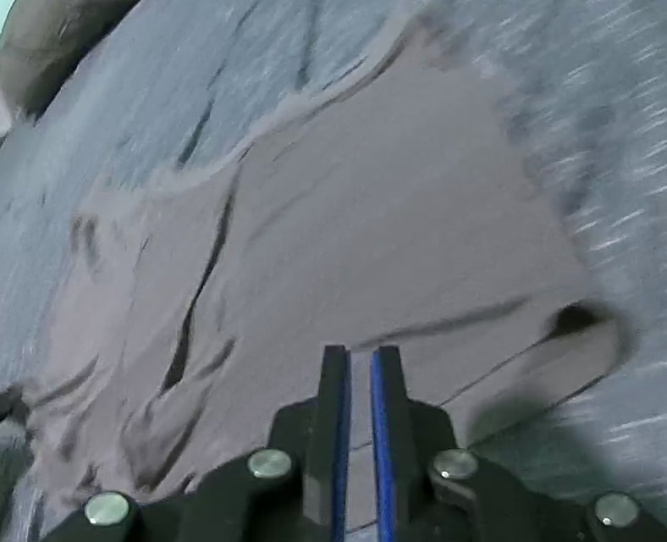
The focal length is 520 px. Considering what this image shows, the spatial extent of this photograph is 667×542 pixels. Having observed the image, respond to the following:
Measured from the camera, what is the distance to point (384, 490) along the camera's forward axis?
8.0 cm

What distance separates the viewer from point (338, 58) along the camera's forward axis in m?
0.312

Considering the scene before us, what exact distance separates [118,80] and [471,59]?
570mm

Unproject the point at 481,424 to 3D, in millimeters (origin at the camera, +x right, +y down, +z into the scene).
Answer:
(47, 50, 158)

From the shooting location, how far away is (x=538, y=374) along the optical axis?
0.155 meters

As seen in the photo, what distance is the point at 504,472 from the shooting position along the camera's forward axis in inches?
3.05

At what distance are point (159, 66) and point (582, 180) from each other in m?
0.518

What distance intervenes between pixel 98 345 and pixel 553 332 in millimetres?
296

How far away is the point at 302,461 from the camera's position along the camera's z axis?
0.285 ft

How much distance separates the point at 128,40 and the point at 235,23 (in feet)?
1.231

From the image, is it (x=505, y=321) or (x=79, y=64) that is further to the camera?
(x=79, y=64)

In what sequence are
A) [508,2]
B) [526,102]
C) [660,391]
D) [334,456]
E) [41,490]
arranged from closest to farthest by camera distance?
[334,456] < [660,391] < [526,102] < [508,2] < [41,490]

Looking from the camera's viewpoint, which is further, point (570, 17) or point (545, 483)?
point (570, 17)

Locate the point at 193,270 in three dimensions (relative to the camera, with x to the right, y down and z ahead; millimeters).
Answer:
(-81, 0, 294)

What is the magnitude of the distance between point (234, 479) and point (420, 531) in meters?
0.030

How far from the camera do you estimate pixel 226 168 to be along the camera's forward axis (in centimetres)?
32.7

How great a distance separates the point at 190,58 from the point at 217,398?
1.290 ft

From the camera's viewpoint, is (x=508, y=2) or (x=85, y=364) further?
(x=85, y=364)

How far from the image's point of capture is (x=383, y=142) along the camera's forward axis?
24.7cm

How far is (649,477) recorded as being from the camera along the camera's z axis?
0.384 ft

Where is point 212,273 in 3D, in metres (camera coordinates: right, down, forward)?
(-0.066, 0.002, 0.281)

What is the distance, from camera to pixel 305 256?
244 mm

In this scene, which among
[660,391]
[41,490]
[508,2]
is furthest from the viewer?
[41,490]
